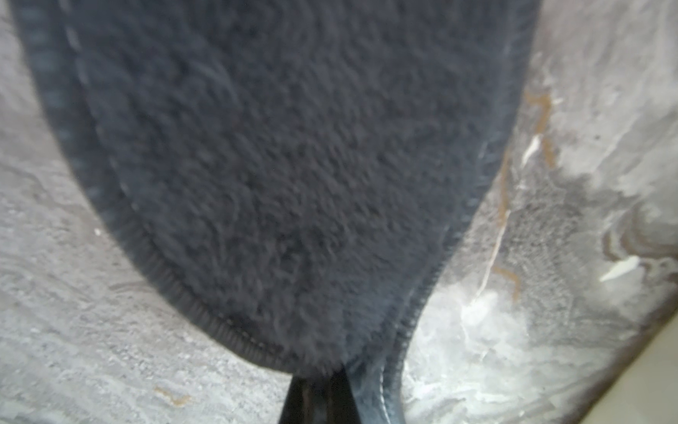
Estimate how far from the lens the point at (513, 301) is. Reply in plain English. I'd say 94 millimeters.
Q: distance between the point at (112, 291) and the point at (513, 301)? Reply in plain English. 131 millimeters
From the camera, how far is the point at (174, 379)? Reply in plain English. About 90 millimeters.
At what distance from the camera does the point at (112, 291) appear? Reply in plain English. The camera is 72 millimeters from the point at (112, 291).
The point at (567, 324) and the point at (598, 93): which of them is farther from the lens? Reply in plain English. The point at (567, 324), it's more distant.
